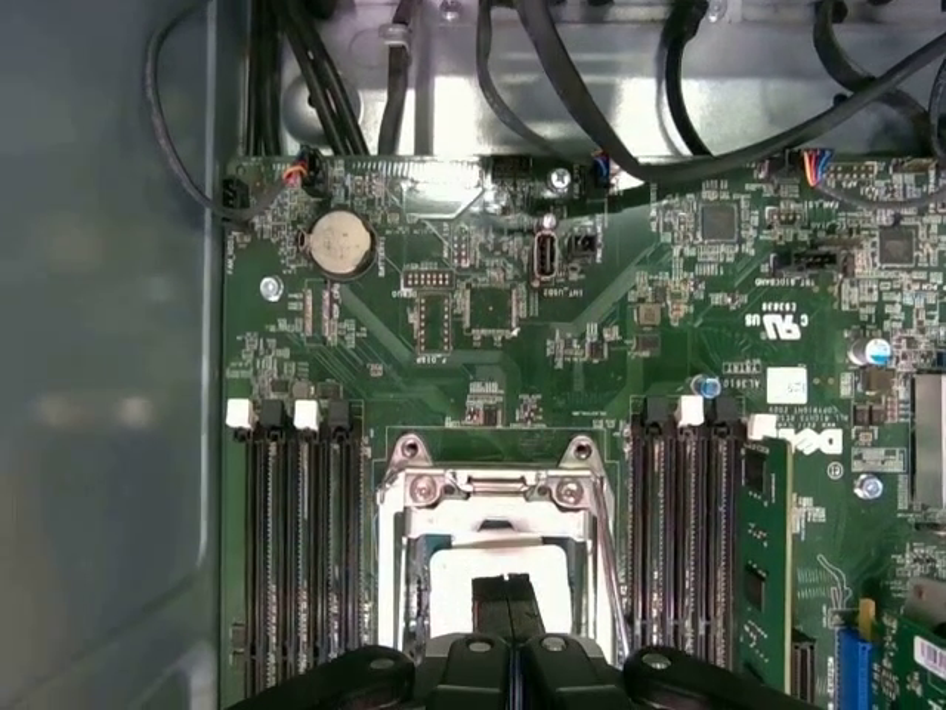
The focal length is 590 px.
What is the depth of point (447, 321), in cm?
19.2
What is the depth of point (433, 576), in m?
0.182
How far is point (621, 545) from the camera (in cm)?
18.8
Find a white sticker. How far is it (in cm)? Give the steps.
Pixel: (787, 383)
Edge pixels: (766, 386), (807, 386)
Size in pixels = 807 − 766 = 41 px
Actual size ≈ 1.4 cm
Distance = focal length × actual size / size in pixels = 590 × 1.4 / 41 = 20.1 cm
